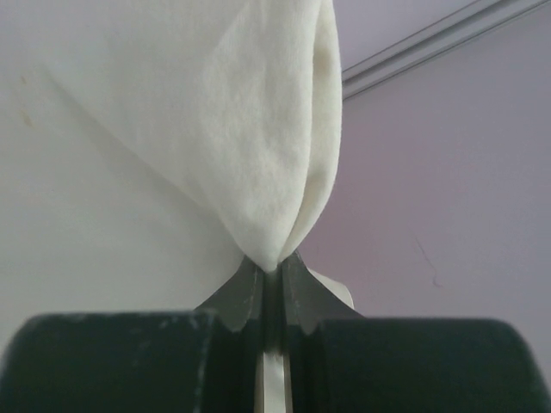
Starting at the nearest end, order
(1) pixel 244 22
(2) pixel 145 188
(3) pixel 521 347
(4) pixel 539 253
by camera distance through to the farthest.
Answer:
1. (3) pixel 521 347
2. (1) pixel 244 22
3. (2) pixel 145 188
4. (4) pixel 539 253

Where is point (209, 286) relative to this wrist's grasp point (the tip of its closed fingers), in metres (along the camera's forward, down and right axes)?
(0.020, 0.022, -0.033)

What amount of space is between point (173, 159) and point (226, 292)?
65 millimetres

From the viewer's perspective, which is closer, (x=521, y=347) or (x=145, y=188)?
(x=521, y=347)

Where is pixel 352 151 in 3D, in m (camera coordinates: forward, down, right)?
(0.459, -0.078, 0.103)

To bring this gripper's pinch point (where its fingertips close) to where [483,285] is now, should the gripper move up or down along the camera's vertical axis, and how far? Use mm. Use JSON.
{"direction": "down", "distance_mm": 77}

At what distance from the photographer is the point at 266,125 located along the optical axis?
11.5 centimetres

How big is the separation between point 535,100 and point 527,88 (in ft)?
0.053

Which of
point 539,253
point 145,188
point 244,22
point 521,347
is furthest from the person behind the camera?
point 539,253

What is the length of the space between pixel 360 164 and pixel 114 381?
45.1cm

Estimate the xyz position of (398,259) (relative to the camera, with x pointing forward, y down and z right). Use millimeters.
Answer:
(447, 69, 162)

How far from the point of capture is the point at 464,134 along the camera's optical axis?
39.9 centimetres

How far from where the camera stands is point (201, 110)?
0.384 feet

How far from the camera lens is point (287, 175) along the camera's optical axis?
120 mm

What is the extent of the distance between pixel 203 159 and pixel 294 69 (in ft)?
0.145

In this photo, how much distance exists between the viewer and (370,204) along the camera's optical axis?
45.6 centimetres

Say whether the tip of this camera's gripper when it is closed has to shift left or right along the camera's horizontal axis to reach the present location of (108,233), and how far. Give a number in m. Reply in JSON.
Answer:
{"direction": "left", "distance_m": 0.080}

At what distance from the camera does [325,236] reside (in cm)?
48.8

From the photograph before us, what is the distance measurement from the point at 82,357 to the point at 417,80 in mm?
462

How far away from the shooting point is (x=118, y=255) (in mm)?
164

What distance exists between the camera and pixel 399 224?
442 millimetres

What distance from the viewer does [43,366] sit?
0.099 feet

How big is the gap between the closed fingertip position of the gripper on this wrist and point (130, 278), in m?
0.077

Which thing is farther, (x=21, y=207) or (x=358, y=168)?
(x=358, y=168)

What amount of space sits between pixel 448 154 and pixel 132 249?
0.383 meters

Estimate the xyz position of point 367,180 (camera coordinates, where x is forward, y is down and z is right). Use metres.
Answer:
(0.454, -0.038, 0.122)

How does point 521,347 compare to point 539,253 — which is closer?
point 521,347
